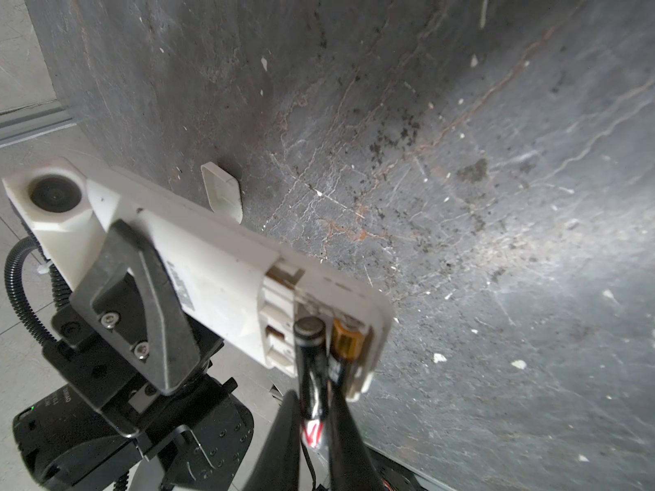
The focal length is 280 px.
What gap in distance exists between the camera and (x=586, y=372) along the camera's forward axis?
142 millimetres

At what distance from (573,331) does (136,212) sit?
0.635ft

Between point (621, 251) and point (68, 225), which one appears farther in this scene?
point (68, 225)

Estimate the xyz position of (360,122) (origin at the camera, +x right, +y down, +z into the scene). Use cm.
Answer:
(1.6, -6.0, 14.2)

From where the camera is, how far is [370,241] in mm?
183

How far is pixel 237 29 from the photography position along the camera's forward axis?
0.16 m

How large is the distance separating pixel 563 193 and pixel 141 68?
0.32 meters

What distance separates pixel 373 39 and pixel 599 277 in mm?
130

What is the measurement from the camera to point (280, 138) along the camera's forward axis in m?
0.18

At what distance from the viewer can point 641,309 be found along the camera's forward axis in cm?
11.3

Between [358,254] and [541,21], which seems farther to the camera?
[358,254]

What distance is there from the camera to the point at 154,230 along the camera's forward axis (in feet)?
0.30

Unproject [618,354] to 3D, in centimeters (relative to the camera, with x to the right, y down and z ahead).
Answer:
(12.9, 4.5, 12.7)

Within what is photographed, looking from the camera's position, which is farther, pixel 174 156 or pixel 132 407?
pixel 174 156

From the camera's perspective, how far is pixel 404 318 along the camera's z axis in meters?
0.20

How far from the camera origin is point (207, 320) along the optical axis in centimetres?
10.9

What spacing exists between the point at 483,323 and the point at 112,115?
1.524ft

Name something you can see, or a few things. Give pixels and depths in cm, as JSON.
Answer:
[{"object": "small white battery cover", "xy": [222, 191], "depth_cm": 26.4}]
